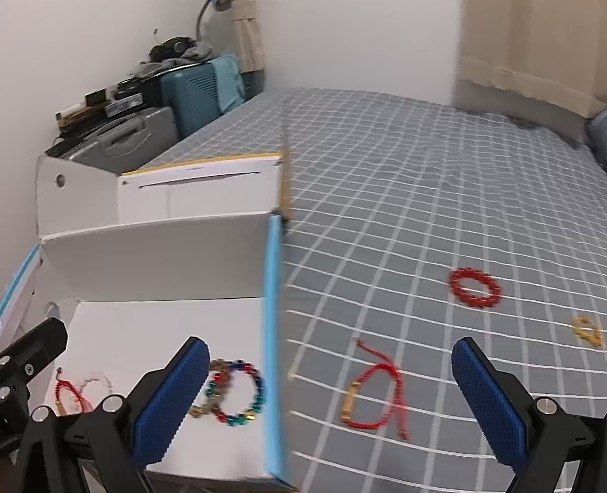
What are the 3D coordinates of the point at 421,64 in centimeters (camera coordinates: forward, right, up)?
(95.0, 43.9, 71.5)

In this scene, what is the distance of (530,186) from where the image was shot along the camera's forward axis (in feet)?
2.006

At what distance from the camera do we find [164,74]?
2.957ft

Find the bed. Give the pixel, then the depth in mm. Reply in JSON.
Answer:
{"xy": [422, 193], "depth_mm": 575}

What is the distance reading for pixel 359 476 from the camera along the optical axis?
19.6 centimetres

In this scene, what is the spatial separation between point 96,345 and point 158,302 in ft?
0.359

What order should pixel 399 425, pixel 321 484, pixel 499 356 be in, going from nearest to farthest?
pixel 321 484 → pixel 399 425 → pixel 499 356

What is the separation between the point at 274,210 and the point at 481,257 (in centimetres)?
32.6

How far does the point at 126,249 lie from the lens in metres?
0.309

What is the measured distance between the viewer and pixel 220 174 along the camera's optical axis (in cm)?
51.5

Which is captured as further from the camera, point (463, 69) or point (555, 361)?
point (463, 69)

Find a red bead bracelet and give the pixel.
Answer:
[475,288]

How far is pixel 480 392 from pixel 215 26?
1.589 metres

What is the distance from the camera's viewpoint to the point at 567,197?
56.2 centimetres

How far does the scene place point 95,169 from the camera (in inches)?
17.00

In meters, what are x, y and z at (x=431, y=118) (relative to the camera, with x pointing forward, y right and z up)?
(0.920, 0.438, 0.455)

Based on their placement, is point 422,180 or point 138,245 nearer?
point 138,245

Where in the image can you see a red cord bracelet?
[375, 400]

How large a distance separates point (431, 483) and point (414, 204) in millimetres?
472

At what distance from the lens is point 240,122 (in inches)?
39.24
